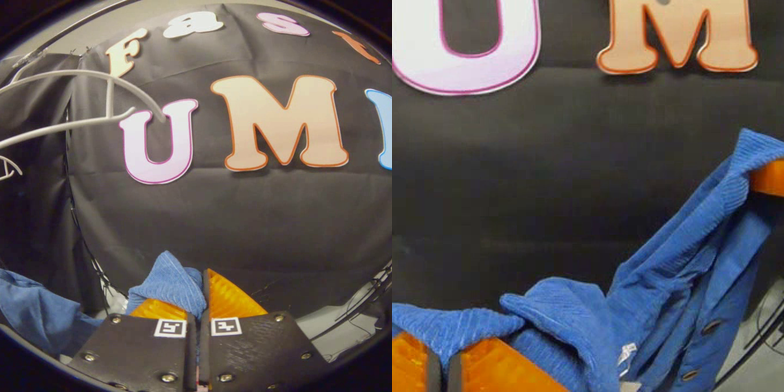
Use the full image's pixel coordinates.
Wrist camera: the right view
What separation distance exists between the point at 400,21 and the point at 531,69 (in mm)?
238

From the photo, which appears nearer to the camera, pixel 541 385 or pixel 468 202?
pixel 541 385

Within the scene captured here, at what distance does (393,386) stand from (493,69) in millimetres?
558

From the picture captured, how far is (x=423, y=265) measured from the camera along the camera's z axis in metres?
0.646

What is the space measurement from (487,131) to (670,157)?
0.330 metres

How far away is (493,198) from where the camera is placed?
2.039 feet

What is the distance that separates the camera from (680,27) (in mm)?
557

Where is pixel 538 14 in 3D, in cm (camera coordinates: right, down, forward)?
(-6.0, -33.1, 53.3)

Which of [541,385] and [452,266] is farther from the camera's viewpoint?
[452,266]

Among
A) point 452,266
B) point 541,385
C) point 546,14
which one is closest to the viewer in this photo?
point 541,385

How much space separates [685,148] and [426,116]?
460mm

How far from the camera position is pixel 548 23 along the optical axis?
21.34 inches

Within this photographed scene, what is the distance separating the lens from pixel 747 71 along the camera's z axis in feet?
2.046

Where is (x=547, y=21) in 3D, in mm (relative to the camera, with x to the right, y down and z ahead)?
(-46, -318, 540)

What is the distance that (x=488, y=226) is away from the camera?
0.641 meters

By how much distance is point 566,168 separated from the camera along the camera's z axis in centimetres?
62.9

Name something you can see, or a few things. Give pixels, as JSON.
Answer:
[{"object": "blue garment", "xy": [663, 290]}]

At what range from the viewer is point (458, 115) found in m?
0.554
